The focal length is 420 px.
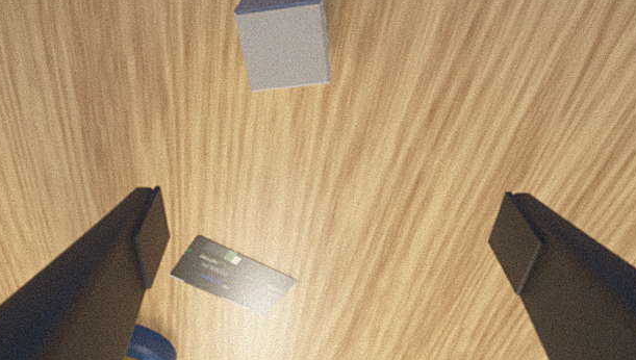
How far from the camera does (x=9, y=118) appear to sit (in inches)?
9.53

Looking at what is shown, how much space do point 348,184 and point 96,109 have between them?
0.526 ft

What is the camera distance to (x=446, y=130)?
248mm

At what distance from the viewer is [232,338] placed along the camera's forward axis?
375 mm

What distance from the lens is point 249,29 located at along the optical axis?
0.175 metres

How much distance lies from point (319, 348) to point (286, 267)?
10.5cm

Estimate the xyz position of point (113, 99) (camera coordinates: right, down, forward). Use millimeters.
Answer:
(-119, -47, 235)

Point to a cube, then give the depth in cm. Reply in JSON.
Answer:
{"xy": [284, 36], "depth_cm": 17.7}

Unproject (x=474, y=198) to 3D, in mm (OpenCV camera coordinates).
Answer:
(100, 11, 279)

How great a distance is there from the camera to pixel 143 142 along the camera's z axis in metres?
0.253

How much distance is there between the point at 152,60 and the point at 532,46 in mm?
200

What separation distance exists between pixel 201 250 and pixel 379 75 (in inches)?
7.10

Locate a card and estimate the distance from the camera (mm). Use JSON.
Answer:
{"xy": [231, 276], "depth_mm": 325}

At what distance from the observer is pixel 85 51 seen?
21.8cm

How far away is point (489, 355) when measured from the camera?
0.384m

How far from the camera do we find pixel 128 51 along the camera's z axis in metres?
0.218
